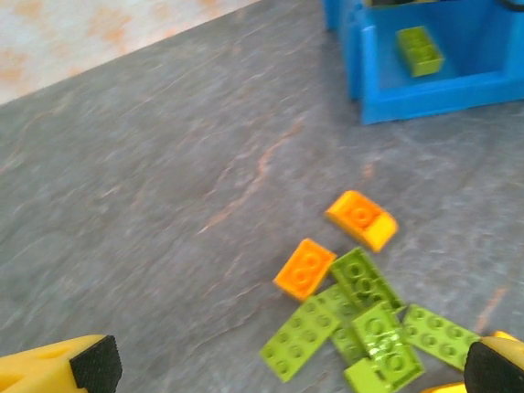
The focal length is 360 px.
Q1. If the photo is rotated 180 degrees, on which side of the hollow orange brick at (304, 271) does the lime green brick at (432, 333) appear, right or left?
A1. left

Q2. If you cut the photo vertically between the hollow orange brick at (304, 271) and the lime green brick at (432, 333), would the lime green brick at (432, 333) be on the left-hand piece?
A2. no

Q3. To push the long green brick at (354, 271) off the nearer of the photo's left and right edges, which side of it do I poke, right or left?
A3. left

Q4. If you stood in front of the camera, facing it, which way, right or left, would you turn your head to look straight at the long green brick at (354, 271)?
A4. left

